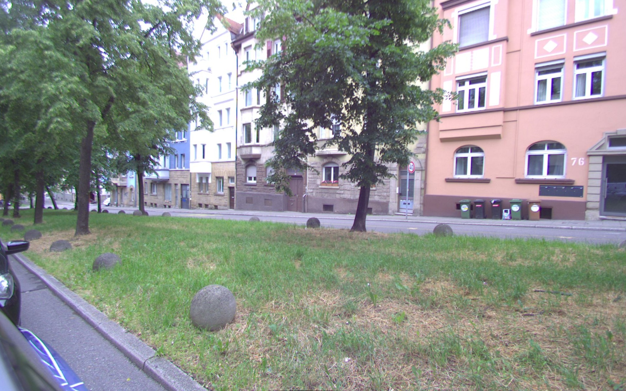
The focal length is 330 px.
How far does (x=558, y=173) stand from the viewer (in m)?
14.5

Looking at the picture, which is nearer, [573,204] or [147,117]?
[147,117]

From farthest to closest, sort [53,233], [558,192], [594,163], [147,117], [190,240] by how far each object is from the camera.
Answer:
[558,192] > [594,163] > [53,233] > [147,117] > [190,240]

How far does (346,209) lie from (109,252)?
15812 mm

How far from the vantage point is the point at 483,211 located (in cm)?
1556

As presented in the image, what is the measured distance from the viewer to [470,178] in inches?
644

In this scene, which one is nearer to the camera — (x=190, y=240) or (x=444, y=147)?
(x=190, y=240)

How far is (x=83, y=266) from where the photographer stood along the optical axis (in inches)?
253

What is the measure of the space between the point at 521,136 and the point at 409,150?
10.9m

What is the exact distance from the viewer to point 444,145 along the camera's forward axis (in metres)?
17.3

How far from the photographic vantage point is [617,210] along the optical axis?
13.1 metres

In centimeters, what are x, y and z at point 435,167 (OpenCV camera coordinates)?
(692, -142, 1765)

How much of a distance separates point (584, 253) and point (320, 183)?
18216 mm

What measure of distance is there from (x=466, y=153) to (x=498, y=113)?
7.75ft

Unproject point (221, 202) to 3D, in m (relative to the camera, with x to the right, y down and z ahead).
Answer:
(-8.51, 0.78, 31.85)

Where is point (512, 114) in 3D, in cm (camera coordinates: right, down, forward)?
(956, -363, 1522)

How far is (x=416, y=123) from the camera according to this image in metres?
7.38

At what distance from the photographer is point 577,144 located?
13650 mm

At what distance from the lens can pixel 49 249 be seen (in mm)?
8755

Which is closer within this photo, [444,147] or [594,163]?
[594,163]

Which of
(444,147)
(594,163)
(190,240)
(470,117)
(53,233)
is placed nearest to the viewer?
(190,240)

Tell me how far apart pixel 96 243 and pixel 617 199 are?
18766 mm

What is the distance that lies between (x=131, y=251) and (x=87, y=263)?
1.30 meters
